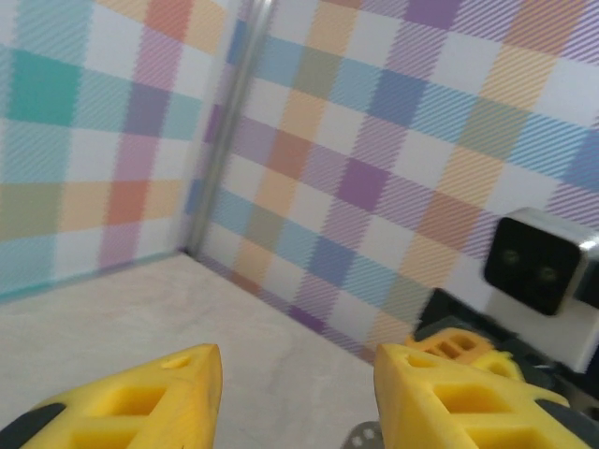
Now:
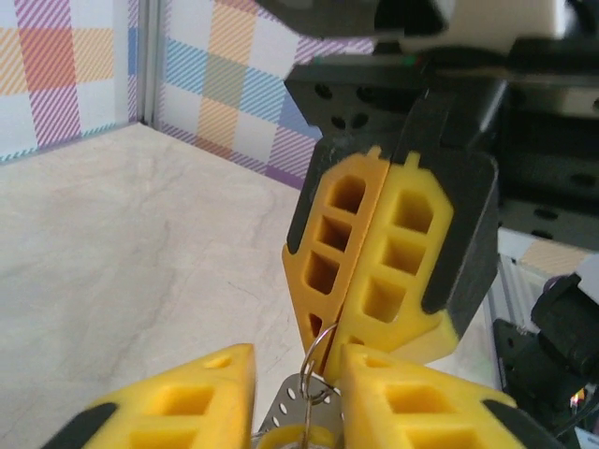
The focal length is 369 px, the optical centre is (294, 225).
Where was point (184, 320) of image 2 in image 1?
out of view
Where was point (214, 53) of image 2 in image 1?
[258, 204]
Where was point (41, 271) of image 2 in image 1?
hidden
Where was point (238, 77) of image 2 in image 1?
[276, 225]
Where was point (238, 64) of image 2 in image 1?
[277, 215]
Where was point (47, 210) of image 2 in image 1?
[93, 333]
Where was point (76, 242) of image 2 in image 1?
[111, 369]
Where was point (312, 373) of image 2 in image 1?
moved
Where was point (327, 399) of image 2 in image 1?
moved
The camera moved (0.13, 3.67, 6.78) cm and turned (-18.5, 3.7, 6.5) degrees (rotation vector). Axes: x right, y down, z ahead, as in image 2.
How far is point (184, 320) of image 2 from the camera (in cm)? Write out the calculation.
Match in image 1: out of view, so can't triangulate
Depth ≈ 38.4 cm
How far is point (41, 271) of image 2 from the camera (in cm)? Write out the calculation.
Match in image 1: hidden, so can't triangulate
Depth ≈ 38.6 cm
